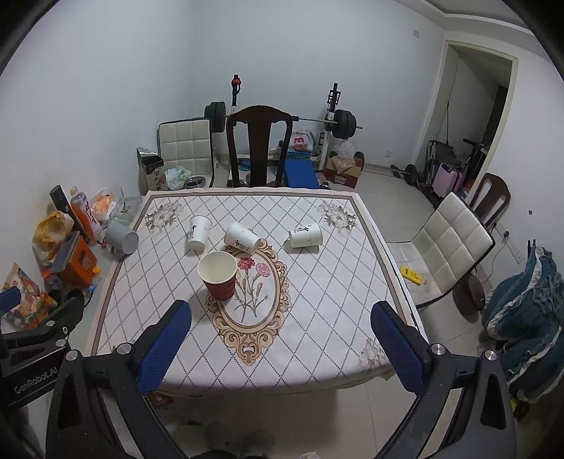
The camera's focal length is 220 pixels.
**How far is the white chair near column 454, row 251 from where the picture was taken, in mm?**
838 millimetres

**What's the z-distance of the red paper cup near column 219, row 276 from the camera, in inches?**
17.7 inches

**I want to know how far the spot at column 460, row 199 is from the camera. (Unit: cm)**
81.8 centimetres

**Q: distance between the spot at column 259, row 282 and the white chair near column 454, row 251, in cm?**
98.1 centimetres

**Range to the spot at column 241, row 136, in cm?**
230.0 centimetres

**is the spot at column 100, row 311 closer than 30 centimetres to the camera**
No

